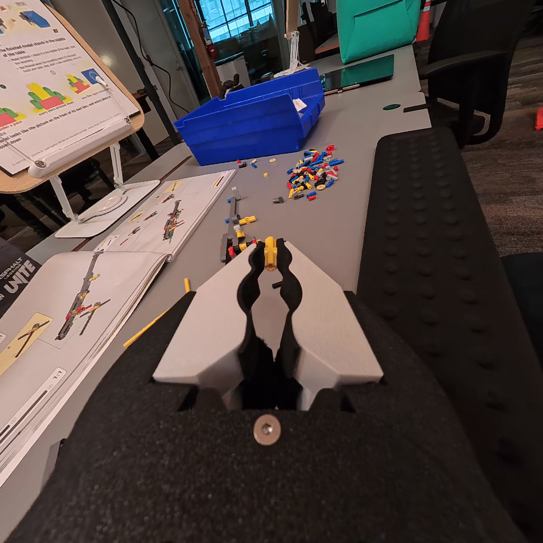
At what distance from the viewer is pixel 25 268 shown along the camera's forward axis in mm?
367

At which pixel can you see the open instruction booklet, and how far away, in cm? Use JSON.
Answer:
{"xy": [88, 299], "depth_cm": 29.6}

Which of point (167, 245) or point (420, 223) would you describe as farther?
point (167, 245)

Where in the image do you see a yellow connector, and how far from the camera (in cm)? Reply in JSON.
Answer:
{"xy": [269, 253], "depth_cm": 13.7}

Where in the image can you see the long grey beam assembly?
(233, 223)

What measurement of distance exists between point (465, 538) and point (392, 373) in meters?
0.032

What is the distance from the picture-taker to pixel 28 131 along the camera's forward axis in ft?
1.184

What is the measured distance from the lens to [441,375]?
0.425 ft

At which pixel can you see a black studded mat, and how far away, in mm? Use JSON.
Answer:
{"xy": [426, 235], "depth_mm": 203}

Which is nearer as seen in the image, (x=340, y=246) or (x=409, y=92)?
(x=340, y=246)

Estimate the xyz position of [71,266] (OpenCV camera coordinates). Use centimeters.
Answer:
(-29.0, -0.7, 33.0)

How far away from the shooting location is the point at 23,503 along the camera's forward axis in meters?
0.161

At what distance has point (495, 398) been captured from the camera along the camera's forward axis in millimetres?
117

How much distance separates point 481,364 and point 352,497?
0.136 m

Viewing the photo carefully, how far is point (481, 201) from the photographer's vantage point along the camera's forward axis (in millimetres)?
1142

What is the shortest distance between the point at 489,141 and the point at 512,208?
0.752 m

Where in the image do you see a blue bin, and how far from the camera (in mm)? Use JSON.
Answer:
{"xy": [252, 117], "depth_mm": 442}

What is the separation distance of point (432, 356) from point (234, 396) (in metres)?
0.135

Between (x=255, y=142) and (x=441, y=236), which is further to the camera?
(x=255, y=142)

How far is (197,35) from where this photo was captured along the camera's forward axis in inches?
133.44

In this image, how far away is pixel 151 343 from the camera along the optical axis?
73mm

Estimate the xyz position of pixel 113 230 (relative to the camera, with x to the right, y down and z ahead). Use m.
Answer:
(-0.312, -0.081, 0.451)

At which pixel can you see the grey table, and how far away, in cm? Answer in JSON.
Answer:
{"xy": [308, 223], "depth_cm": 29.5}
